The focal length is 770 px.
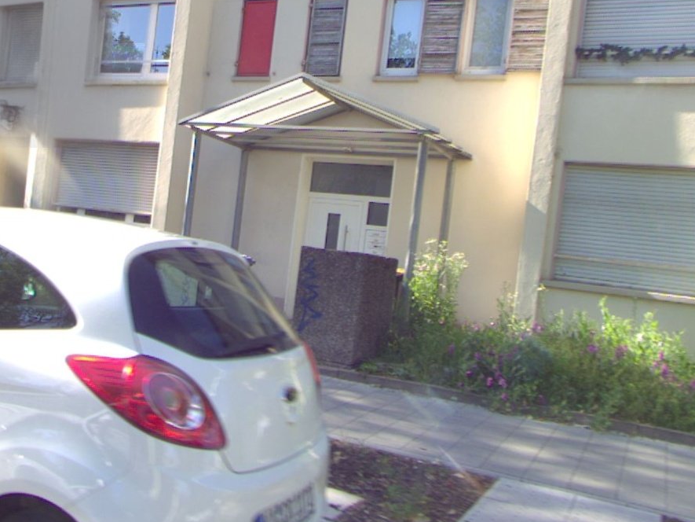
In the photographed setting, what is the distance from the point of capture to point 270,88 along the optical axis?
1176 centimetres

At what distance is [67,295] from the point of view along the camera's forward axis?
8.29 feet

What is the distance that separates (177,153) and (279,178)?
1959mm

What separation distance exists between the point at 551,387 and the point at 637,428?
0.88 metres

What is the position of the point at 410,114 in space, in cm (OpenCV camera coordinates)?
(99, -235, 1329)

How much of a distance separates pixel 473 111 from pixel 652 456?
695 centimetres

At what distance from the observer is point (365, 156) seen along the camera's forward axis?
13.5 metres

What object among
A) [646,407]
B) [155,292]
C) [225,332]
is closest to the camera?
[155,292]

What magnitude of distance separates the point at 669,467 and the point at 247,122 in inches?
335

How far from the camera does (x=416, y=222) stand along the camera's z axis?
36.2 ft

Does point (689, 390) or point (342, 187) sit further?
point (342, 187)

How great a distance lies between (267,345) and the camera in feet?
9.28

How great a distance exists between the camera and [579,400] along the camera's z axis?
8.34m

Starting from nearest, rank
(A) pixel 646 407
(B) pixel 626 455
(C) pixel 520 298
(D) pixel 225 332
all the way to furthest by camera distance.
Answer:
(D) pixel 225 332
(B) pixel 626 455
(A) pixel 646 407
(C) pixel 520 298

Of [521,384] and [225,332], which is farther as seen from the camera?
[521,384]

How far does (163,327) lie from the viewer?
8.16 ft

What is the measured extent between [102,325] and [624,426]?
662 centimetres

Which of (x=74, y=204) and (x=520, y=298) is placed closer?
(x=520, y=298)

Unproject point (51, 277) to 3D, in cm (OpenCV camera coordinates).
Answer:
(-103, 6, 257)

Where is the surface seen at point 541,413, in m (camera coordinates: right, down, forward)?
(1.88, 1.45, 8.23)

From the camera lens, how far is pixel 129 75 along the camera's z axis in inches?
579

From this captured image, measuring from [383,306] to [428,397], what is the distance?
160 centimetres

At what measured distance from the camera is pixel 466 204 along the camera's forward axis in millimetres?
12906
